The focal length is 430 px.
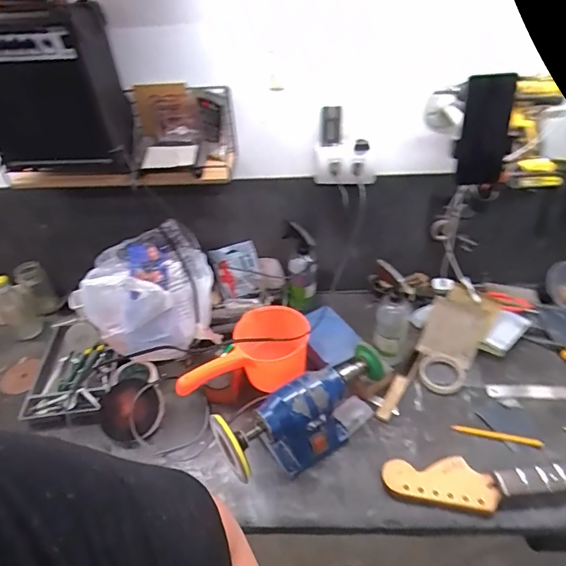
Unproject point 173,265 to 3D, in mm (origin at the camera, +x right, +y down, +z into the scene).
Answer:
(-245, -40, 970)

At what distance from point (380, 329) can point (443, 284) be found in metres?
0.242

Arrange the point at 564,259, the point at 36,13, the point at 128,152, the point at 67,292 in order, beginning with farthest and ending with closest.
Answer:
1. the point at 67,292
2. the point at 564,259
3. the point at 128,152
4. the point at 36,13

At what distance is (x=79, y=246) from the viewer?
1.124 metres

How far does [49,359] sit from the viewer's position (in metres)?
1.083

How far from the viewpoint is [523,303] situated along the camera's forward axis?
1.049 m

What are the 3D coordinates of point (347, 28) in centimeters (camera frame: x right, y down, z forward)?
(13.0, -50.8, 86.7)

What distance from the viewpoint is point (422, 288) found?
3.567 feet

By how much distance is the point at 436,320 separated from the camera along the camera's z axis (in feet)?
3.260

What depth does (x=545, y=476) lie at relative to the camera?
29.13 inches

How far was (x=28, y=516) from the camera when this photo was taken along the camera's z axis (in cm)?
16.1

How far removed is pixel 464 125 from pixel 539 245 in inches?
20.93

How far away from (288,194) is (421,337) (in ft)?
1.481

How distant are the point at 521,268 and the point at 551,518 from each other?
0.578 meters

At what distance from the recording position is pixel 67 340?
1065 mm

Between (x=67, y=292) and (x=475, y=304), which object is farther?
(x=67, y=292)

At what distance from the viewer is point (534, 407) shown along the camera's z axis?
0.865m

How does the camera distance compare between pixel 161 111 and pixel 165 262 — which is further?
pixel 165 262

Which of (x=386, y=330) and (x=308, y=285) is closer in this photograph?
(x=386, y=330)

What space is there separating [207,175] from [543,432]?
2.655ft

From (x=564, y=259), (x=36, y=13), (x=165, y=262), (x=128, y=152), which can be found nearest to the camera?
(x=36, y=13)

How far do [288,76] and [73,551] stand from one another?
0.864m

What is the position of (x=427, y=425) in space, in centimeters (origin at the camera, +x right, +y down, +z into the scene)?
(28.5, 28.1, 85.6)
